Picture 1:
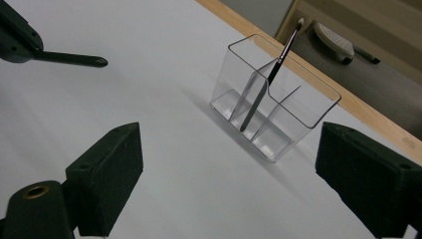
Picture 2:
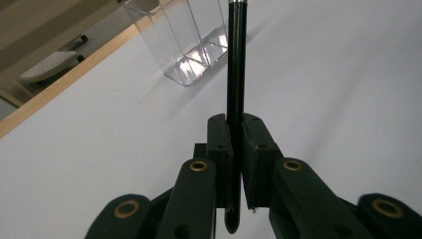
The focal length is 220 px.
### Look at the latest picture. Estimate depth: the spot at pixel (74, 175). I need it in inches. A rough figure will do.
The depth of the spot at pixel (74, 175) is 10 inches.

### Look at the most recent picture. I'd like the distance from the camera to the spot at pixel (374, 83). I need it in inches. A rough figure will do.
Seen from the camera, the spot at pixel (374, 83) lies at a depth of 8 inches.

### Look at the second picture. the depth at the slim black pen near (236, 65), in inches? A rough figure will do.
The slim black pen near (236, 65) has a depth from the camera of 3 inches.

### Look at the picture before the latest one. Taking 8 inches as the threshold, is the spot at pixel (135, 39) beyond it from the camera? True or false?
true

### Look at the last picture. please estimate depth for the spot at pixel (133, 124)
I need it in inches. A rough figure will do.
The range from the camera to the spot at pixel (133, 124) is 10 inches.

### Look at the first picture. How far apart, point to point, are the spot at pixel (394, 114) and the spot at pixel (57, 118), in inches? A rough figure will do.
A straight line from the spot at pixel (394, 114) to the spot at pixel (57, 118) would be 72 inches long.

